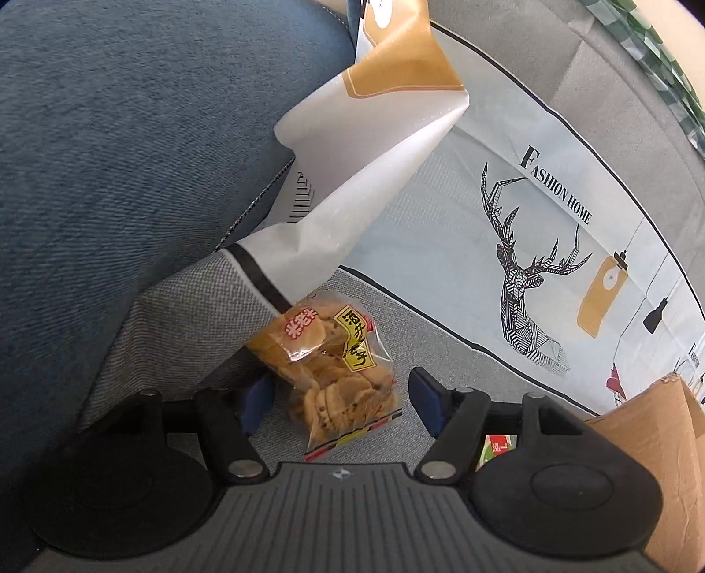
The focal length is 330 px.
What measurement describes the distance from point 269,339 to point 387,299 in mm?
112

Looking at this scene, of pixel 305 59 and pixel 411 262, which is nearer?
pixel 305 59

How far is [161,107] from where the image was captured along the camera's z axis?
0.07 m

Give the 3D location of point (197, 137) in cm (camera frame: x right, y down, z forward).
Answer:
(-4.3, -4.6, 8.1)

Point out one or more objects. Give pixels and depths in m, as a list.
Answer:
- blue cushion (132,154): 0.060 m

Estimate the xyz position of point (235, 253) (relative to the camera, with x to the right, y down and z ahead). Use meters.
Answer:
(-0.031, -0.012, 0.088)

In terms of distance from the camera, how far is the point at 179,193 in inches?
3.15

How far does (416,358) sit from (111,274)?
0.627 ft

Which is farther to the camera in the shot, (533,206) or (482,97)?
(533,206)

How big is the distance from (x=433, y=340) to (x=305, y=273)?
6.34 inches

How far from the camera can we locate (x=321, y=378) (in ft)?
0.47

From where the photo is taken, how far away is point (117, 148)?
0.06m

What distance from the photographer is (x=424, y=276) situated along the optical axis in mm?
276

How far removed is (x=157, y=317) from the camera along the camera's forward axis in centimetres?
8.1

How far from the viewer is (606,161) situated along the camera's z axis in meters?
0.28

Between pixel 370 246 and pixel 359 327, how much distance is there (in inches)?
4.96

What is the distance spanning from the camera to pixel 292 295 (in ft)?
0.31
